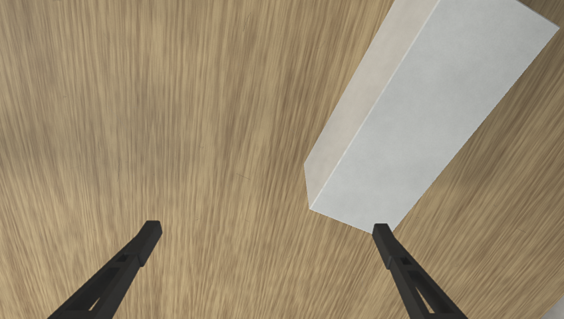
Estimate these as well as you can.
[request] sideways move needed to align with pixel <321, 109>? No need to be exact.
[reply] Right 4 cm
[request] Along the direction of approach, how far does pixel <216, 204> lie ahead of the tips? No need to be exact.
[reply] 15 cm
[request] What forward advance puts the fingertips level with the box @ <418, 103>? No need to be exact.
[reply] 7 cm
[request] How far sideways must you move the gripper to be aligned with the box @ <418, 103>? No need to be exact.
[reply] Right 9 cm
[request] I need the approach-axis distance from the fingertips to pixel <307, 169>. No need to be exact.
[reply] 12 cm
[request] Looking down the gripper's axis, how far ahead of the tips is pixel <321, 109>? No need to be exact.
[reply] 15 cm
